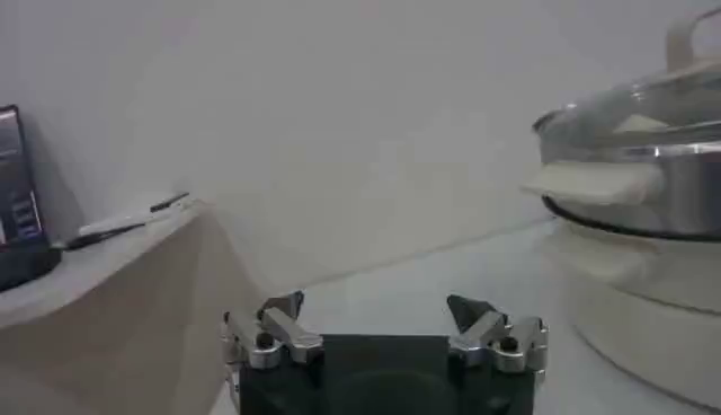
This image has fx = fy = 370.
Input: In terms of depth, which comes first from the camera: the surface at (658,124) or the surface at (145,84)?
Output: That's the surface at (658,124).
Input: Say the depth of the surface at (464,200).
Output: Close to 65.6 cm.
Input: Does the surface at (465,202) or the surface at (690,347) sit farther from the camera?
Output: The more distant is the surface at (465,202).
